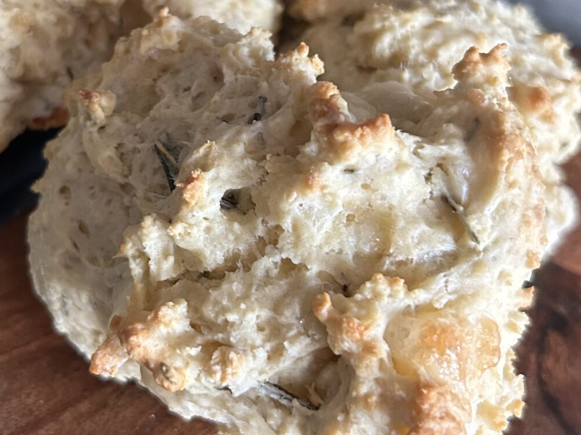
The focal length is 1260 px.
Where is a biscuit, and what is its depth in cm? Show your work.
Position in the image: (295, 252)
Endpoints: (59, 134), (521, 378)
Size in the image = sqrt((521 - 59)**2 + (378 - 134)**2) = 522 px
True size ~ 7.8 cm
Depth = focal length * true size / size in the image = 1260 * 7.8 / 522 = 18.8 cm
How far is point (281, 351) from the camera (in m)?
0.185
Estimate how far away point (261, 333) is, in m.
0.185
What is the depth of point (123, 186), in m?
0.205
